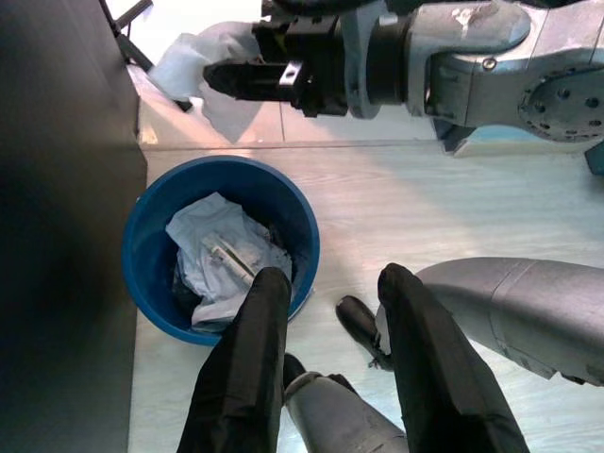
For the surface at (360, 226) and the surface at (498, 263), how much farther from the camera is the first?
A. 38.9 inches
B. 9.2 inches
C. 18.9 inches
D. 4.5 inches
C. 18.9 inches
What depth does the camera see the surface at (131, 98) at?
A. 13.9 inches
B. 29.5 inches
B. 29.5 inches
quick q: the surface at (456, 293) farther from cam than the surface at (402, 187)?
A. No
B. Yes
A. No
